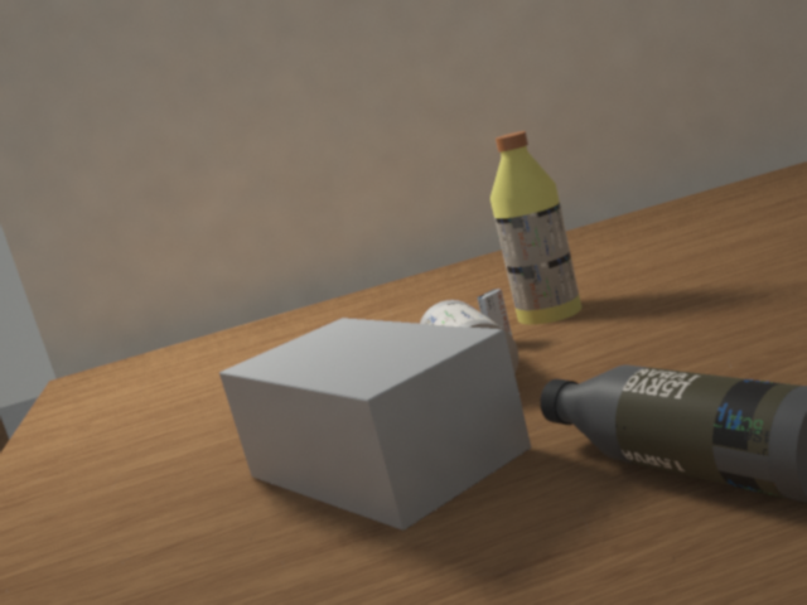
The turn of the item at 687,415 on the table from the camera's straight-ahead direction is 35°.
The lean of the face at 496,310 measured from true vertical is 0°.
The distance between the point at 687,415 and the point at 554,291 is 0.396 meters.
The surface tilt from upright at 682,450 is 1°.
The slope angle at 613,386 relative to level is 31°.
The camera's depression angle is 13°.
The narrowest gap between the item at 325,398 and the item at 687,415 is 0.015 meters.
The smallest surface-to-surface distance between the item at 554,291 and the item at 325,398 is 0.219 meters.
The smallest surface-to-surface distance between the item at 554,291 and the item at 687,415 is 0.274 meters.
